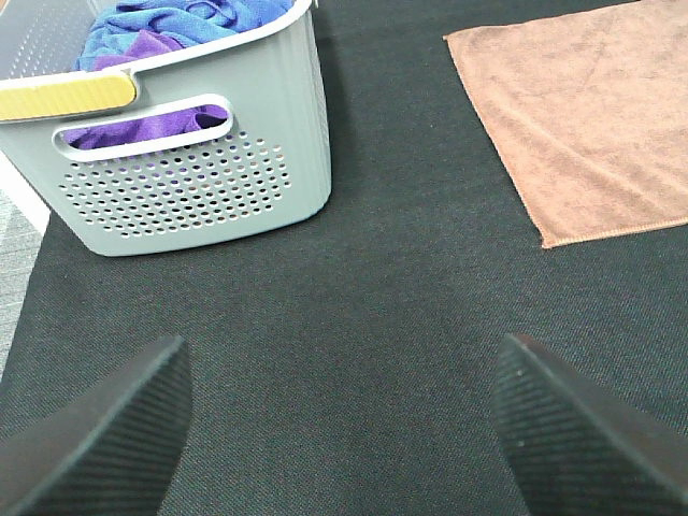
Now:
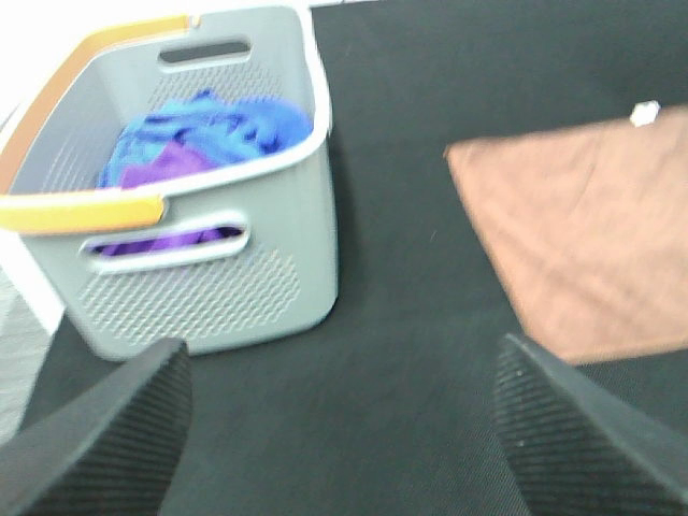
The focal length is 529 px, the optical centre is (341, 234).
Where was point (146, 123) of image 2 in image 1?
[118, 10]
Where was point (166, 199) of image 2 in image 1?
[136, 76]
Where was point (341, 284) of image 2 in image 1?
[335, 177]
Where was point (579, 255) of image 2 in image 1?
[585, 138]
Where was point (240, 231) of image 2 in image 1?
[223, 120]
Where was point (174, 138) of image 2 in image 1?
[149, 25]
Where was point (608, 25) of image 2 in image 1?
out of view
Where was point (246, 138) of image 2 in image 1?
[227, 23]
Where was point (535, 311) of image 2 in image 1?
[538, 196]
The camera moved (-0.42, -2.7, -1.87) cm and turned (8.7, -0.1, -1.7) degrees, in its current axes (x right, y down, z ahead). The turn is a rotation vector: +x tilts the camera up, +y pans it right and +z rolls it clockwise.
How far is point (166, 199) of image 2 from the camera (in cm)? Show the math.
Match in image 1: (136, 76)
Lens distortion: small
Without the rotation = (136, 76) rotated by (-8.7, 0.1, 1.7) degrees = (147, 155)
Shift in y = 155 − 199 = -44 px
Pixels from centre = 155 − 234 = -79 px
Depth = (focal length × move down − pixels from centre × move ahead) ÷ shift = (529 × (-2.7) − (-79) × (-1.87)) ÷ (-44) = (-1428.3 − 147.73) ÷ (-44) = -1576.03 ÷ (-44) = 35.8 cm
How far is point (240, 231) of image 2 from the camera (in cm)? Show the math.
Match in image 1: (223, 120)
Lens distortion: small
Without the rotation = (223, 120) rotated by (-8.7, 0.1, 1.7) degrees = (229, 199)
Shift in y = 199 − 231 = -32 px
Pixels from centre = 199 − 234 = -35 px
Depth = (focal length × move down − pixels from centre × move ahead) ÷ shift = (529 × (-2.7) − (-35) × (-1.87)) ÷ (-32) = (-1428.3 − 65.45) ÷ (-32) = -1493.75 ÷ (-32) = 46.7 cm
